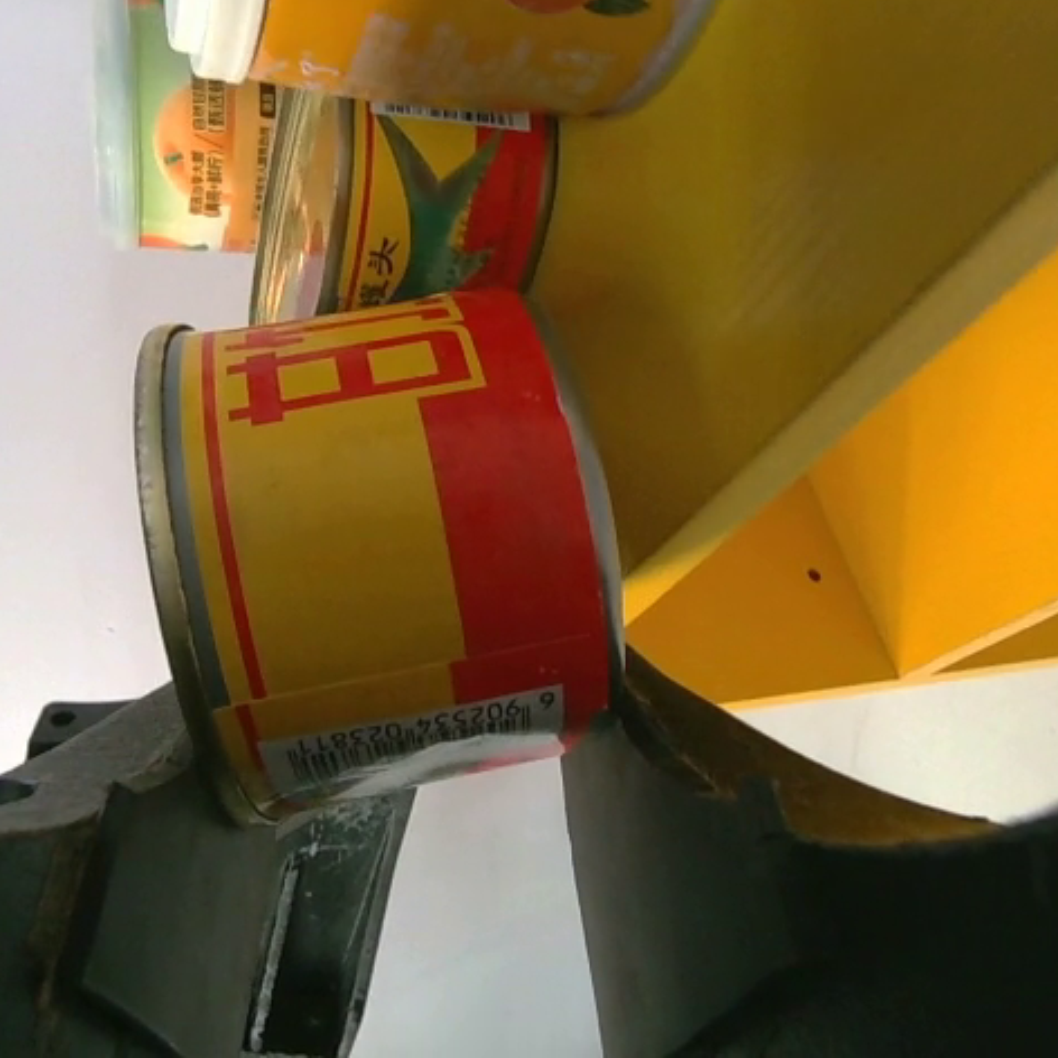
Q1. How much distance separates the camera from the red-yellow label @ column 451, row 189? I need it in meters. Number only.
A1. 0.167

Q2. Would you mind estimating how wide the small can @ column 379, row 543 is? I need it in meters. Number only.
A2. 0.048

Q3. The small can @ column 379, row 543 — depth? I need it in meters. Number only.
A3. 0.089

